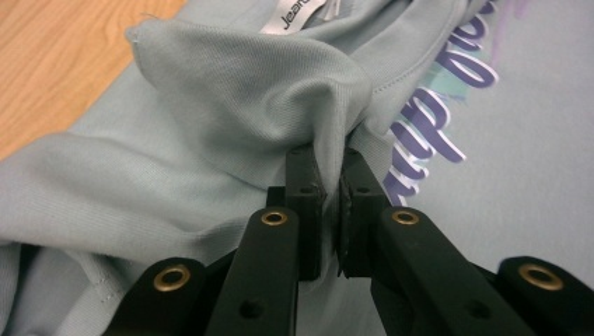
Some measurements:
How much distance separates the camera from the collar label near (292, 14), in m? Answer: Roughly 0.131 meters from the viewpoint.
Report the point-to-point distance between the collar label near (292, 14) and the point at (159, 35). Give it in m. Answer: ~0.061 meters
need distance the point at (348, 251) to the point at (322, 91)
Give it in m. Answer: That's roughly 0.049 meters.
